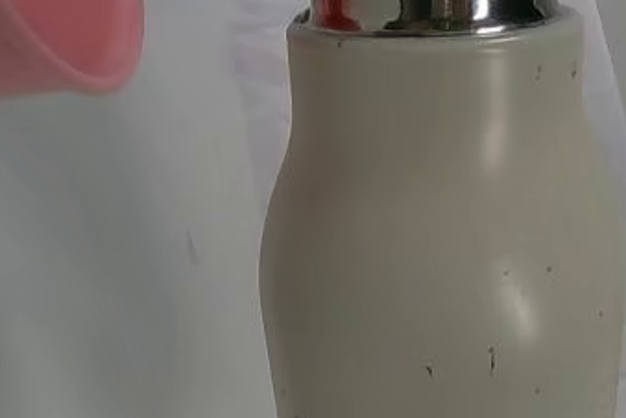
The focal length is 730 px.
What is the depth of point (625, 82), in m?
0.817
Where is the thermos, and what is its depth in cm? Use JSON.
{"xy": [449, 331], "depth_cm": 11.7}
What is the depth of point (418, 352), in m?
0.119
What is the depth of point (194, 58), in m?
0.468
